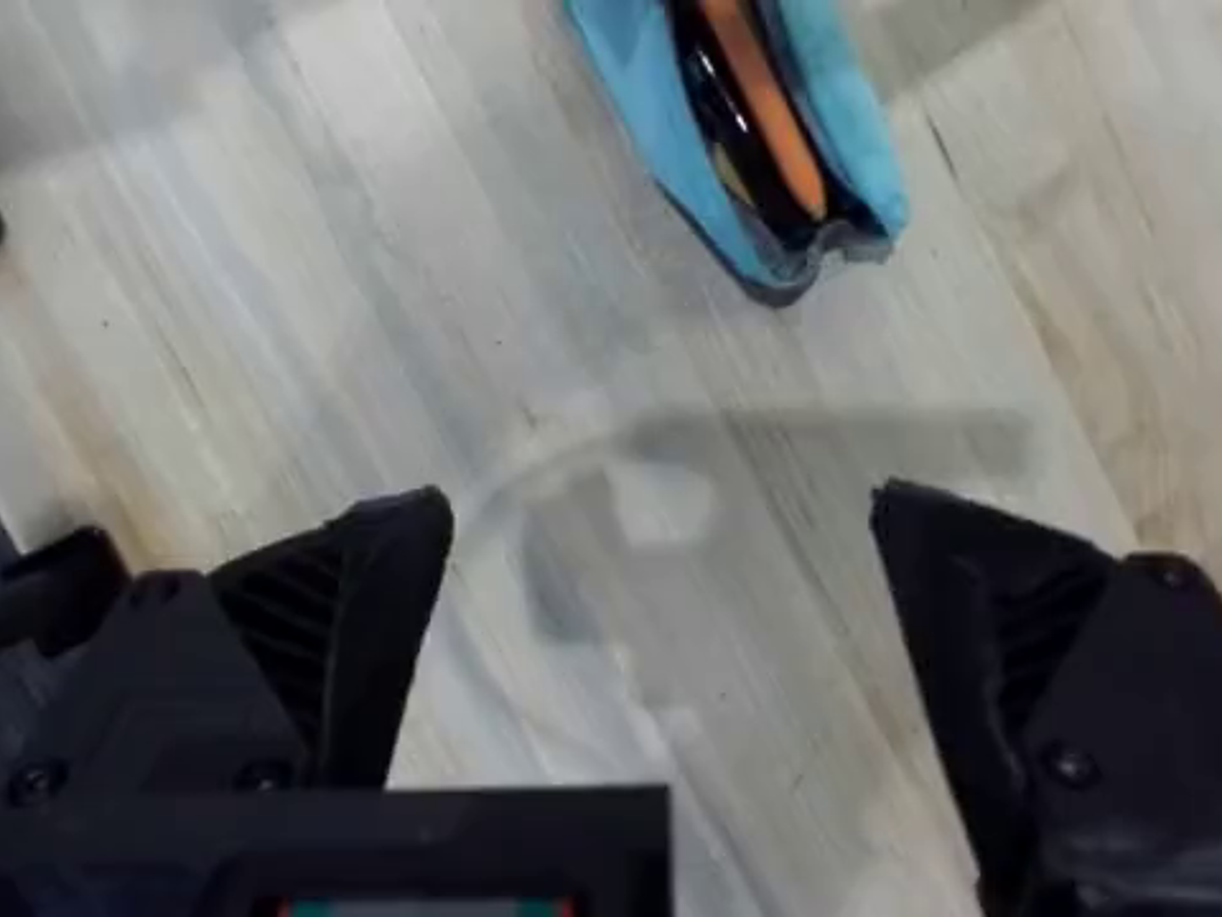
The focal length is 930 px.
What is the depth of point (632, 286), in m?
0.405
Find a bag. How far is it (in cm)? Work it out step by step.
Pixel: (836, 115)
Endpoints: (648, 166), (859, 65)
Span in the image = sqrt((859 - 648)^2 + (166 - 65)^2) = 234 px
True span: about 7.9 cm
Distance = focal length * true span / span in the image = 930 * 7.9 / 234 = 31.4 cm
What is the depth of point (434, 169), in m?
0.403
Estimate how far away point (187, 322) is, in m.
0.413
